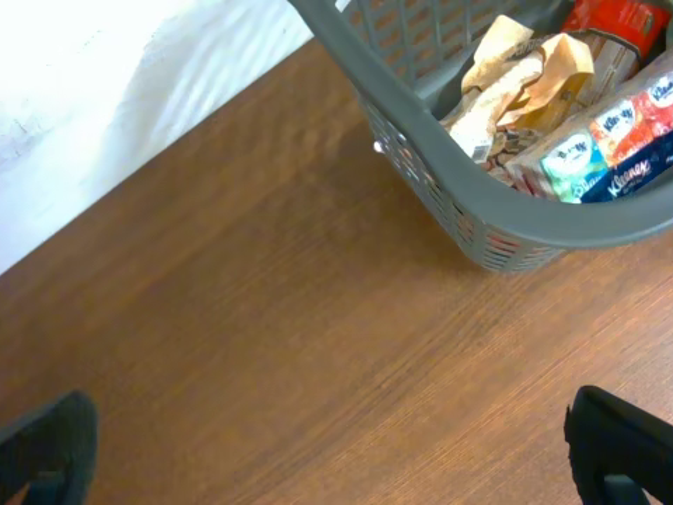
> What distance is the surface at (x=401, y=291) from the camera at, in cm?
47 cm
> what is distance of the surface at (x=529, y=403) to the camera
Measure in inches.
16 in
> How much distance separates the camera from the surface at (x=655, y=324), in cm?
41 cm
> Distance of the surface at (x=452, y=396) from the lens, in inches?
17 in
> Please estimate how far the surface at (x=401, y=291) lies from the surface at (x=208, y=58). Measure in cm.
35 cm
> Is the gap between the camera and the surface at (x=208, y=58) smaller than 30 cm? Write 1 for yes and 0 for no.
0
